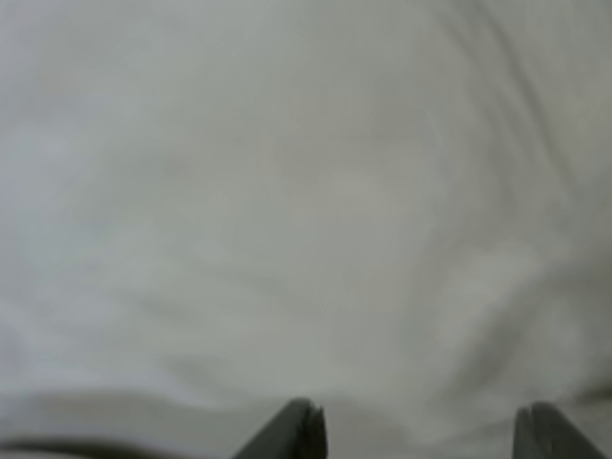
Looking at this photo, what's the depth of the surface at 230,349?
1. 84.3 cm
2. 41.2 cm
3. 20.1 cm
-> 3.
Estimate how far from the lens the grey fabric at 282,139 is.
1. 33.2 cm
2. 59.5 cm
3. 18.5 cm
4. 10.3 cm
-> 3.
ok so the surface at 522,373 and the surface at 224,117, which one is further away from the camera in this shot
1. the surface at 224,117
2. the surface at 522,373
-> 1.
